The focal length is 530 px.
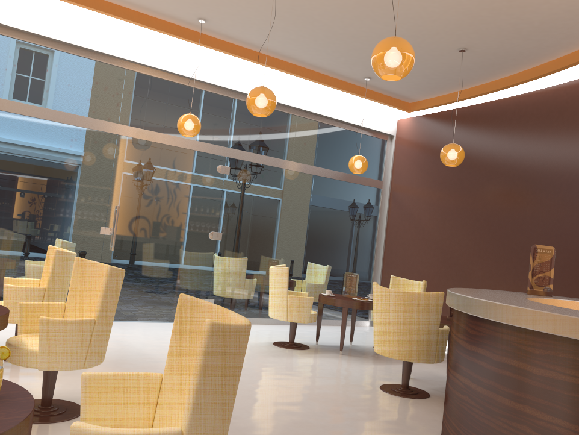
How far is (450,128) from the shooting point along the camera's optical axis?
8.76 meters

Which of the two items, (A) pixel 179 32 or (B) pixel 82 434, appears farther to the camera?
(A) pixel 179 32

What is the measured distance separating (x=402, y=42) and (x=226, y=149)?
15.6 feet

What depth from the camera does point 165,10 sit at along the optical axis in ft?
21.7

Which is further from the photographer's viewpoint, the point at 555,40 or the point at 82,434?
the point at 555,40

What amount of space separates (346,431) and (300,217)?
205 inches

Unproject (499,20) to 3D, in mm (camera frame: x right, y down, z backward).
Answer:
(2311, -2172, -5896)

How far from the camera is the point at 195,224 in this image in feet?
25.5

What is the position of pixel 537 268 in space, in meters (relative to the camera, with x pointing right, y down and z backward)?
(2.04, 0.42, -4.41)

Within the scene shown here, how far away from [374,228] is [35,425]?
7.20m

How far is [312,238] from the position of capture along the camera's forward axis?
351 inches

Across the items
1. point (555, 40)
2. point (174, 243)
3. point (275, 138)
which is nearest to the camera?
point (555, 40)

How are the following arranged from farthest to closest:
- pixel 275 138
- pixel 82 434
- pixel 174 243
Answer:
pixel 275 138
pixel 174 243
pixel 82 434

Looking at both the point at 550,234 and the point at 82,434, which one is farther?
the point at 550,234

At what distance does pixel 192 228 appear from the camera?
7751 mm

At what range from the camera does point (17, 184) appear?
6484 millimetres

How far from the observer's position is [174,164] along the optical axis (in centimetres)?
758

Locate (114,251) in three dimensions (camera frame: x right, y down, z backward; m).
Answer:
(-2.35, 0.46, -7.14)

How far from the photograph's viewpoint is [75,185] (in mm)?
6853

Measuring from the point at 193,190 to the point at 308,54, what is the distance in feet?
8.34

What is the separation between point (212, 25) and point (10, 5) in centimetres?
239

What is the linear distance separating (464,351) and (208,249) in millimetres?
5214

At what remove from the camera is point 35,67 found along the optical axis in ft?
21.6
